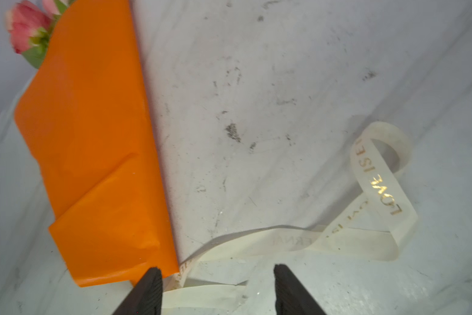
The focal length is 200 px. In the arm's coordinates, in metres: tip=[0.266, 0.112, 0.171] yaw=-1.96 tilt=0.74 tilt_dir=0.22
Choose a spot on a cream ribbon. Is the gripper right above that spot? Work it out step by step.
Cream ribbon: at (353, 245)
Where the gripper would land: (277, 221)
Offset right in the picture ≈ 0.071 m
Offset up in the picture ≈ -0.016 m
Picture right, in the arm's axes = (cos(yaw), sin(yaw)) = (cos(-1.96), sin(-1.96)) = (-0.379, -0.925)
Picture up, in the arm's axes = (-sin(yaw), cos(yaw)) = (0.925, -0.379)
Move = offset right × picture right + offset up × picture up = 0.071 × (-0.379, -0.925) + (-0.016) × (0.925, -0.379) = (-0.042, -0.060) m
Target = tip + move = (0.266, 0.112) + (-0.042, -0.060) = (0.224, 0.052) m
Distance to move = √((-0.042)² + (-0.060)²) = 0.073 m
Lined up (within 0.02 m)? 0.073 ≥ 0.02, so no
